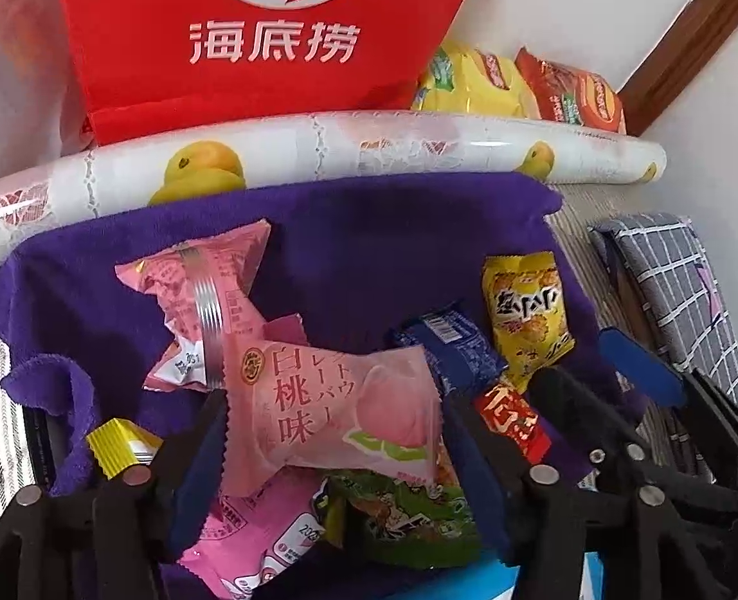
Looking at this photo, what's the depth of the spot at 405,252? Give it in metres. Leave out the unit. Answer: 0.248
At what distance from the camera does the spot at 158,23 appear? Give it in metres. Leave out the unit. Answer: 0.141
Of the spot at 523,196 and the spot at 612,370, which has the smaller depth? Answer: spot at 612,370
